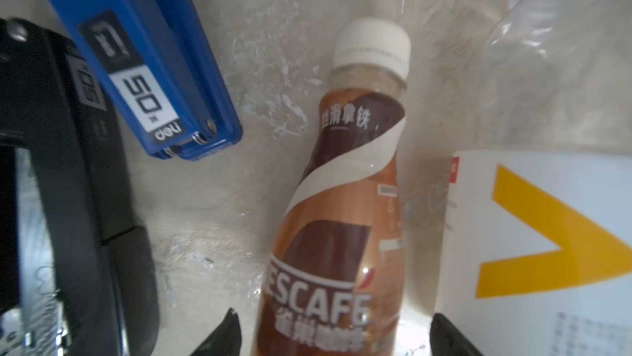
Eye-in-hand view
Would a hand coming straight in from the right edge of the frame pass the white-labelled bottle seen at <558, 246>'s horizontal position before reaching the blue-and-black stapler seen at <151, 69>'s?
A: no B: yes
Answer: B
Turning the picture a quarter turn counterclockwise, is the white-labelled bottle seen at <558, 246> then below or above the blue-and-black stapler seen at <151, 69>?
A: below B: above
Answer: B
